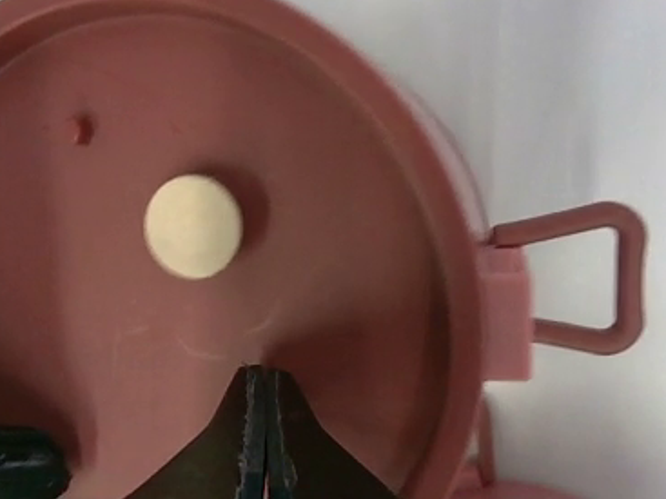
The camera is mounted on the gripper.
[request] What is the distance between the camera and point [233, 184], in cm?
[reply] The camera is 14.2 centimetres from point [233, 184].
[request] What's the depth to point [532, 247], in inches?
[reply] Around 11.3 inches.
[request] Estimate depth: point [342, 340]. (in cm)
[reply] Depth: 14.1 centimetres.
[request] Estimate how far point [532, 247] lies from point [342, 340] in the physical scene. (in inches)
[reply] Around 6.5 inches, point to point.
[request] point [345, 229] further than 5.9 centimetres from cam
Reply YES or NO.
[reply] YES.
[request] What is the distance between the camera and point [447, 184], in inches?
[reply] About 5.2 inches from the camera.
